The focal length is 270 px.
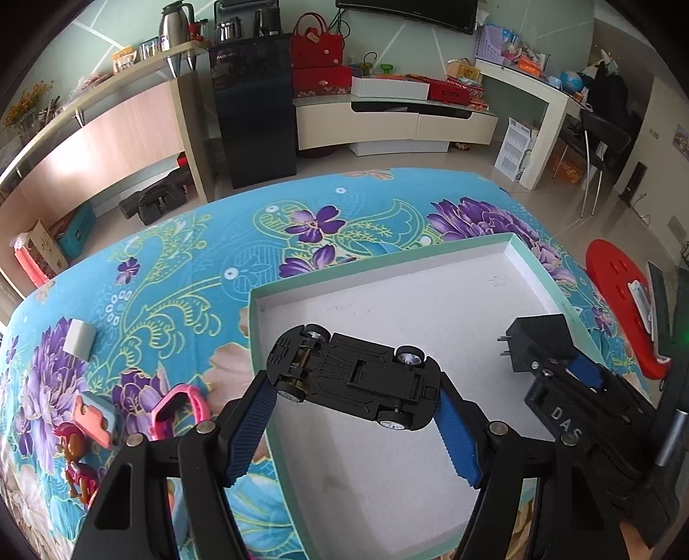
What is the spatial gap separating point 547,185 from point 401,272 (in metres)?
2.028

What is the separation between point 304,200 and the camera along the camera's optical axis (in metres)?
0.309

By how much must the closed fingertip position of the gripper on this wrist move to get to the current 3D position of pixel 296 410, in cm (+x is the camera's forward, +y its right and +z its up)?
(4.9, -3.8, -4.3)

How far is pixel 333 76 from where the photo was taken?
94.1 cm

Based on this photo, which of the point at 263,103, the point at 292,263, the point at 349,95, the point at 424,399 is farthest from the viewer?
the point at 349,95

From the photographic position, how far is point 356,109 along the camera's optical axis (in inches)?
39.55

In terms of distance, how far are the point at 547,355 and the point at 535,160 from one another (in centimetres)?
168.7

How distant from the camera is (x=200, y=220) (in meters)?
0.289

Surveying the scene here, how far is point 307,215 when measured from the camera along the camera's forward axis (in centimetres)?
29.6

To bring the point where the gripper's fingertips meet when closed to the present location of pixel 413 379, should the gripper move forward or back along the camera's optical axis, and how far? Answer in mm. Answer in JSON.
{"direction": "back", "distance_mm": 27}

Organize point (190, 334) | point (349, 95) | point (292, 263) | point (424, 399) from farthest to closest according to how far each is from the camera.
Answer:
point (349, 95) → point (292, 263) → point (190, 334) → point (424, 399)

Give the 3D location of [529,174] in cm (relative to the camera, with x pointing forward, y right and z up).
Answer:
(122.9, 112.8, 81.0)

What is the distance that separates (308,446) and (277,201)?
0.278 m

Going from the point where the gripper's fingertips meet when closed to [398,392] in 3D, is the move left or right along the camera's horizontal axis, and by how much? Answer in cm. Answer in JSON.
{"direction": "right", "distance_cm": 1.9}

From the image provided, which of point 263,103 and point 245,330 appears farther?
point 263,103

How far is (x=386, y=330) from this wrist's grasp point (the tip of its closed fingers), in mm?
96

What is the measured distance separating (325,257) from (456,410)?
207 millimetres

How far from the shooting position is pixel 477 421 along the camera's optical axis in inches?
3.08

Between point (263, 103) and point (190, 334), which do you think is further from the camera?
point (263, 103)

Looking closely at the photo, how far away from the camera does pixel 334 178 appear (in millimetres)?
339

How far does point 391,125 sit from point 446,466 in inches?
55.54

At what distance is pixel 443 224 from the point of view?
11.71 inches

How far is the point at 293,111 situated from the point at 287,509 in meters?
1.237

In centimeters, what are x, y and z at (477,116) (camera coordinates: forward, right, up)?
(117.9, 78.6, 114.9)

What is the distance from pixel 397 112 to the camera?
105.9 centimetres

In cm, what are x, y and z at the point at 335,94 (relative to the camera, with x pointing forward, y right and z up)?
(103.2, -7.3, 106.5)

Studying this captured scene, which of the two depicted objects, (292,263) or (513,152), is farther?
(513,152)
